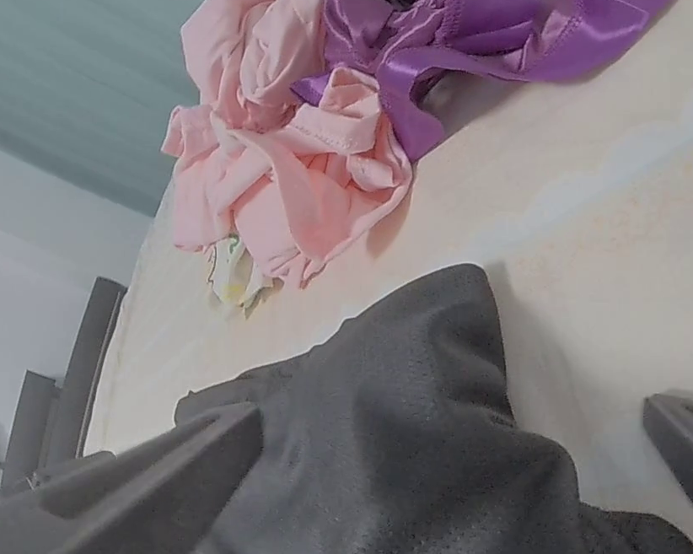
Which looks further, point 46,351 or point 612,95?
point 46,351

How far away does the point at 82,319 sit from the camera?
271.1 centimetres

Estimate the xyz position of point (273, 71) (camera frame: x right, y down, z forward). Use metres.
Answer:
(-0.047, -0.118, 0.242)

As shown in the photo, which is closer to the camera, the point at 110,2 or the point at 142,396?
the point at 142,396

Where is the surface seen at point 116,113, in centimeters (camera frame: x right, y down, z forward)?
(-117.6, -75.6, 201.4)

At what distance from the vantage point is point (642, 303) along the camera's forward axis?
0.094m

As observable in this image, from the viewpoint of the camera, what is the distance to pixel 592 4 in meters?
0.119

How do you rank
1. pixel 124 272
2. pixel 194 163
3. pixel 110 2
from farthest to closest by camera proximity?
1. pixel 124 272
2. pixel 110 2
3. pixel 194 163

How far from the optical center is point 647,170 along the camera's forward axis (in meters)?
0.100

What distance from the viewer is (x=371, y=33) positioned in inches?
7.61

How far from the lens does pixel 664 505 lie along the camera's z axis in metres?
0.076

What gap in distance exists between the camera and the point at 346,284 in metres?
0.228

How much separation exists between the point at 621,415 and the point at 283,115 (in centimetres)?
24.5

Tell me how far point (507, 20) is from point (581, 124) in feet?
0.202

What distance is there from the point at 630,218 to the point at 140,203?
2.964 metres

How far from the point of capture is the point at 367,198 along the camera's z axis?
213mm

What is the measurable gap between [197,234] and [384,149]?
0.653 feet

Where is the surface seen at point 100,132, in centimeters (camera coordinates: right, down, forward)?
(-133.1, -69.9, 214.6)

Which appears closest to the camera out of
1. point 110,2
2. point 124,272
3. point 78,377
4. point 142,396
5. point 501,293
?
point 501,293

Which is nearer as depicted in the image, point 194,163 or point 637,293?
point 637,293

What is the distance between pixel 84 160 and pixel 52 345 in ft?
3.708

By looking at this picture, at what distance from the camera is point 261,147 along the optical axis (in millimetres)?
203
